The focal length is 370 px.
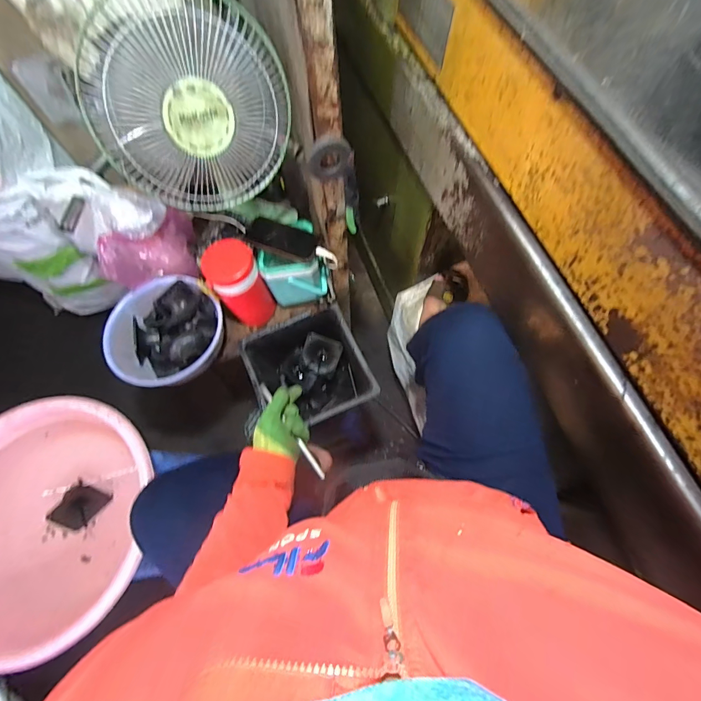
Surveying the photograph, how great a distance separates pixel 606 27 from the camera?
337 mm

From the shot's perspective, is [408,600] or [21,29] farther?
[21,29]

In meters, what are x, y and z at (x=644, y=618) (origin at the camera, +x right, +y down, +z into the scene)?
(0.167, 0.153, 0.216)

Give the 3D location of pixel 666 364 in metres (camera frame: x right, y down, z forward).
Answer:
(0.311, 0.014, 0.370)

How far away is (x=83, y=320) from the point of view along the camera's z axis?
6.061 ft

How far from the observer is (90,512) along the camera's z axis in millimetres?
767

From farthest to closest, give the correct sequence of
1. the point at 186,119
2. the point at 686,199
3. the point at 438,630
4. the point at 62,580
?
the point at 62,580 > the point at 186,119 > the point at 686,199 > the point at 438,630

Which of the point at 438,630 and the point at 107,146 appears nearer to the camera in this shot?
the point at 438,630

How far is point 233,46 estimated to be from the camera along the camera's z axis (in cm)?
59.6

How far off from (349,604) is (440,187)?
638 mm

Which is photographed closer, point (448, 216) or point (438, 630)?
point (438, 630)

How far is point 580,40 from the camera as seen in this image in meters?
0.360

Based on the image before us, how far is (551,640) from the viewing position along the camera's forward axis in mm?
210

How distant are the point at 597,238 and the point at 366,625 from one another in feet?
1.386

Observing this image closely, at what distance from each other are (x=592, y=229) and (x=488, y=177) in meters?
0.198

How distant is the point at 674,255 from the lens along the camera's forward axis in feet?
1.089

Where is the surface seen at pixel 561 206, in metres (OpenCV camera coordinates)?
(0.247, -0.169, 0.438)

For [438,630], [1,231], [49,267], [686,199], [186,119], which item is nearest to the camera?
[438,630]

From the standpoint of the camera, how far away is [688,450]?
375 millimetres

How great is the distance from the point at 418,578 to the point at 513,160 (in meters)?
0.496

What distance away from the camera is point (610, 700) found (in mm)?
182

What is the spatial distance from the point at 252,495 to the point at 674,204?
1.780 ft

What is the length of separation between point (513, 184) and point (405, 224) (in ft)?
1.398
